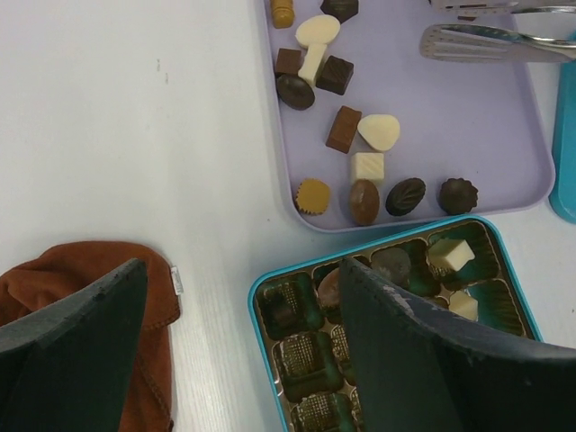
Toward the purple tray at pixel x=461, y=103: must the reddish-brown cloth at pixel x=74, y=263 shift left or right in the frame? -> right
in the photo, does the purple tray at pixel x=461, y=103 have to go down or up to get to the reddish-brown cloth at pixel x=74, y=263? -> down
